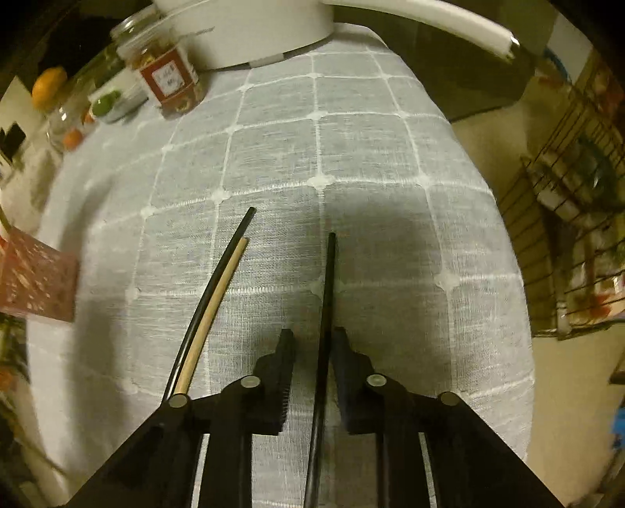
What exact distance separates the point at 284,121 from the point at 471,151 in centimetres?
62.1

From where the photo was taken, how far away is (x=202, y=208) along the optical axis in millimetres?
154

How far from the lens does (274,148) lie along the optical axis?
6.33 inches

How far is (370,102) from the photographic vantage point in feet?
0.540

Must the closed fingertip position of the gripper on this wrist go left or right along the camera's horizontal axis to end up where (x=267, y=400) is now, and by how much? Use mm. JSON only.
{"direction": "left", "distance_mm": 17}

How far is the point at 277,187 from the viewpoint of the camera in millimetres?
152

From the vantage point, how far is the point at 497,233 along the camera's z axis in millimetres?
129

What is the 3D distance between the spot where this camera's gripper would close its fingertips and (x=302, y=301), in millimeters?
23

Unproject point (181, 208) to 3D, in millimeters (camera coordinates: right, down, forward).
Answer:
(-100, -50, 156)

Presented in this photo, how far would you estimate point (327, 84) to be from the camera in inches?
6.93

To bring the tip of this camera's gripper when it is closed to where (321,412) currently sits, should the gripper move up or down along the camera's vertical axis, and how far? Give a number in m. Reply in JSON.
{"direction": "down", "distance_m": 0.037}

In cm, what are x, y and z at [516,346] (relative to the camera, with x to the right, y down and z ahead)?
(12.9, 4.6, 10.8)

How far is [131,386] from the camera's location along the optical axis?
0.124 meters

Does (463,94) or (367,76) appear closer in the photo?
(367,76)

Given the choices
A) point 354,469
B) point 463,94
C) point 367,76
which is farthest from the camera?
point 463,94

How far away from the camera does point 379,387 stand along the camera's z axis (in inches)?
2.97

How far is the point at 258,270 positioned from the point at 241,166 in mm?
83

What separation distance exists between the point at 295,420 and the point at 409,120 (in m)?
0.226

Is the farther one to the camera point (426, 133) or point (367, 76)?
point (367, 76)

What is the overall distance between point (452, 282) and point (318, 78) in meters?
0.221

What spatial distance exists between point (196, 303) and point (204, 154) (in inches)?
4.88

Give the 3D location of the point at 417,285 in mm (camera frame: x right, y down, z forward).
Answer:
(58, 6, 126)

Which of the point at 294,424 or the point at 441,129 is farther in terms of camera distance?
the point at 441,129

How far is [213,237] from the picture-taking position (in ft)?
0.484

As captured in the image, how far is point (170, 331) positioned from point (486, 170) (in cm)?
74.7

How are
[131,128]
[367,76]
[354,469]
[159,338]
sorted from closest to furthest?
[354,469]
[159,338]
[367,76]
[131,128]

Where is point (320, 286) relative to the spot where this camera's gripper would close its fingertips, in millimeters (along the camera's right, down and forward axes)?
(2, -30, 3)
